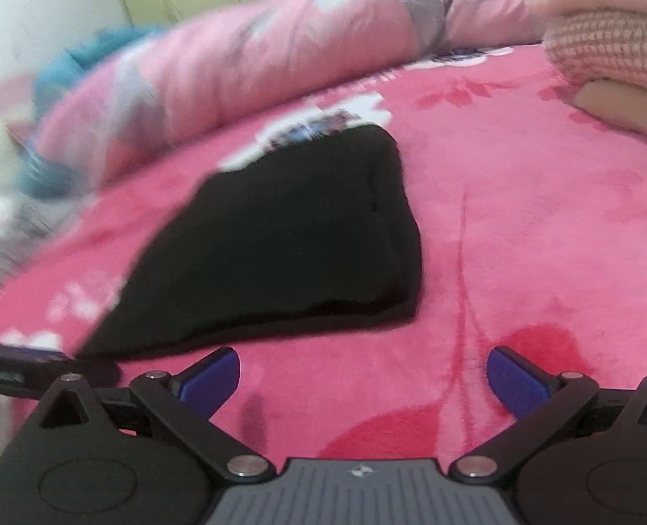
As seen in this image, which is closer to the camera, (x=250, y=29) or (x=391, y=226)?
(x=391, y=226)

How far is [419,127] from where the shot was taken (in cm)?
39.9

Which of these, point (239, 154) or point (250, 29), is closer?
point (239, 154)

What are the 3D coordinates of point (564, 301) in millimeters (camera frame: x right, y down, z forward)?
(102, 17, 144)

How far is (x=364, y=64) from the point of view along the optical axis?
2.222 ft

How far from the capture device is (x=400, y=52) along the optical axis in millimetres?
679

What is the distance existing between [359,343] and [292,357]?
0.032 m

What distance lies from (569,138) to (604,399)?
286 millimetres

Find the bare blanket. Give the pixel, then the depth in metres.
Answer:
(537,251), 0.177 metres

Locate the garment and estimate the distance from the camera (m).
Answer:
(282, 251), 0.231 m

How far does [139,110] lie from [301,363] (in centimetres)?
70.5

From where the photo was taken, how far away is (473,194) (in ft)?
0.805

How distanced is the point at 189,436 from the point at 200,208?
31.6 cm

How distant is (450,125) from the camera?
380 mm

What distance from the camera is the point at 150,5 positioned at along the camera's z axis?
182.3 centimetres

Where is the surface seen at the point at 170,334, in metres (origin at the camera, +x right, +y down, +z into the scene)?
(-0.086, 0.040, 0.206)

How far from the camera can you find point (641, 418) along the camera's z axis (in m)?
0.059

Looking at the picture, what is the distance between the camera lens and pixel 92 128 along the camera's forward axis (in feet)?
2.335

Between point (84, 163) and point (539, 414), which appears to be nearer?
point (539, 414)
